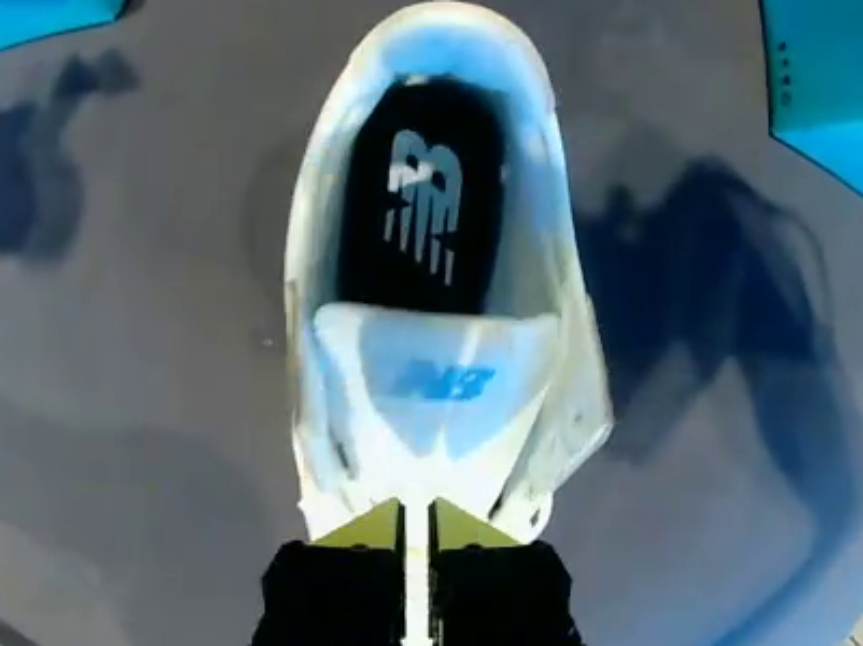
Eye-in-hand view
Input: First claim: the black insole is nearer the camera than the shoe. Second claim: the shoe is nearer the camera than the black insole. Which is true, the first claim or the second claim?
Output: The second claim.
Input: Scanning this photo from top to bottom, which do you reach first, the white tongue or the black insole?
Output: The black insole.
Input: If a grayscale depth render shows close things white and distant things black, which would be whiter, the shoe or the black insole?
Output: The shoe.
